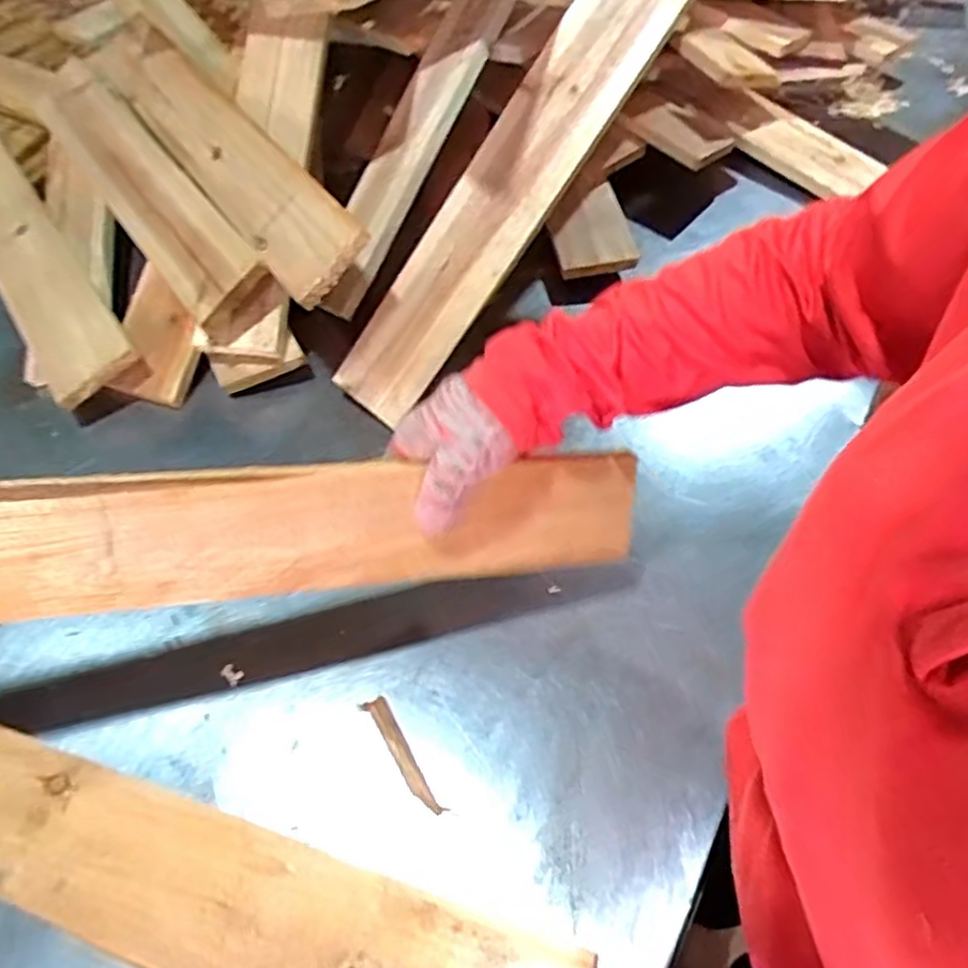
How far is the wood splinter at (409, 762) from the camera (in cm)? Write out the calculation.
Opposite edges: (371, 700), (440, 815)
True size ≈ 9.1 cm
Size in the image = √((440 - 371)² + (815 - 700)²) = 134 px
Focal length ≈ 700 px
Distance from the camera = focal length × true size / size in the image = 700 × 9.1 / 134 = 47.5 cm
